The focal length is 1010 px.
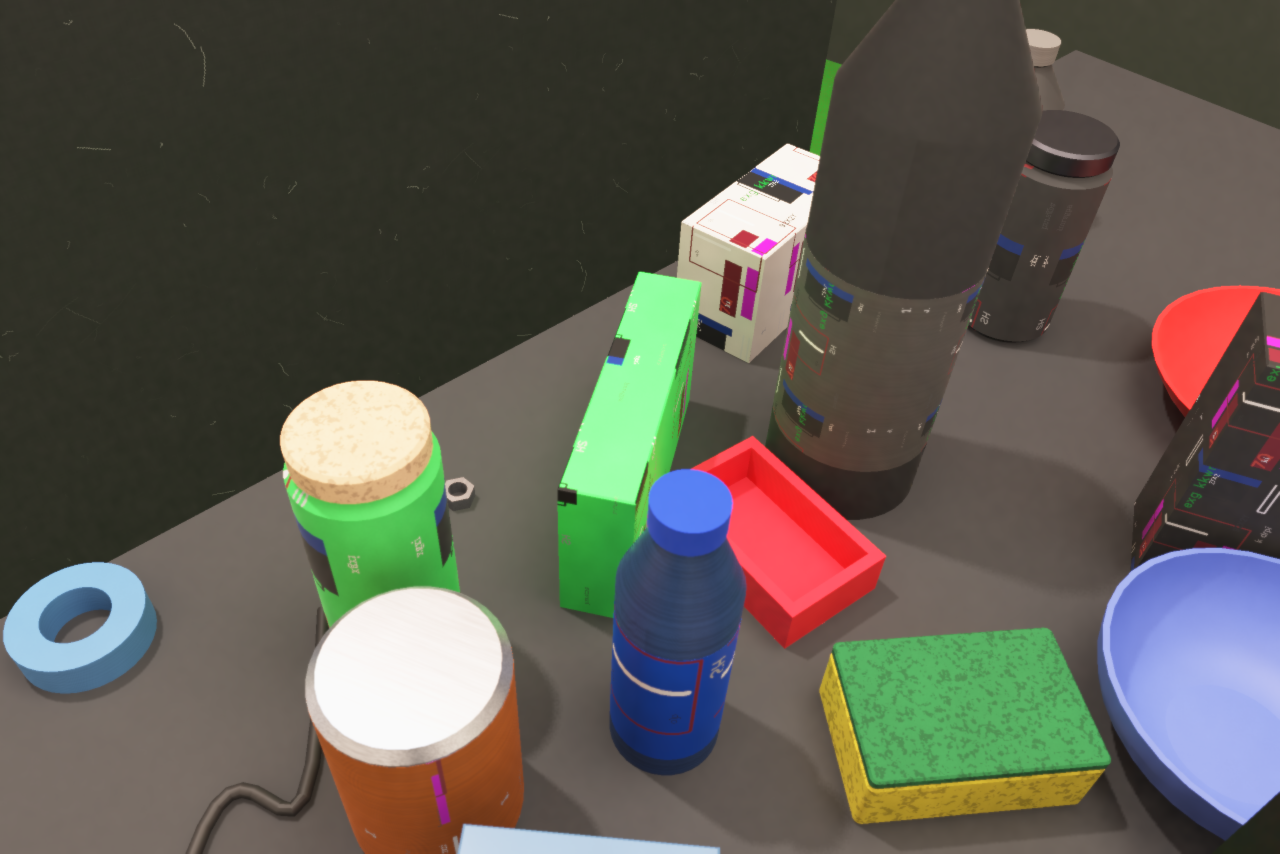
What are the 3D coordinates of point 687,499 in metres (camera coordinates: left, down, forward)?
(-0.017, 0.026, 0.358)

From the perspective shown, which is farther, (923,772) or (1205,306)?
(1205,306)

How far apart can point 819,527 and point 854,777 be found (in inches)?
5.62

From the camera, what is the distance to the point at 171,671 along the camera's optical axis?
479mm

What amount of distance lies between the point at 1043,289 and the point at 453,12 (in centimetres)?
53.3

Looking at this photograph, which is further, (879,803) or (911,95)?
(879,803)

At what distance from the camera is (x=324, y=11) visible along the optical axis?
769mm

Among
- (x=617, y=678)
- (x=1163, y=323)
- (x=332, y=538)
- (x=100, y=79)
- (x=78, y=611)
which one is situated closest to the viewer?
(x=332, y=538)

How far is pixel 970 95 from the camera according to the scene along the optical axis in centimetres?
39.4

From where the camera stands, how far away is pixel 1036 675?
451 millimetres

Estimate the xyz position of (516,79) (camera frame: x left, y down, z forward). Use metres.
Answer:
(0.115, -0.324, 0.937)

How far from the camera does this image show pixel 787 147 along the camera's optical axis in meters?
0.69

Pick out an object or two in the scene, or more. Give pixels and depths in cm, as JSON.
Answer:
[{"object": "tray", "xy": [790, 544], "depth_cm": 54.5}, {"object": "jar", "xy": [368, 494], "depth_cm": 37.7}]

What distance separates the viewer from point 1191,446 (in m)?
0.51

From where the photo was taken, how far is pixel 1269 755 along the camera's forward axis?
1.535ft

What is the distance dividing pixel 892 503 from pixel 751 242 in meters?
0.18

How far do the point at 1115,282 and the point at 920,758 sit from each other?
18.15 inches

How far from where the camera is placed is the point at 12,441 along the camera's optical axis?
78.5 cm
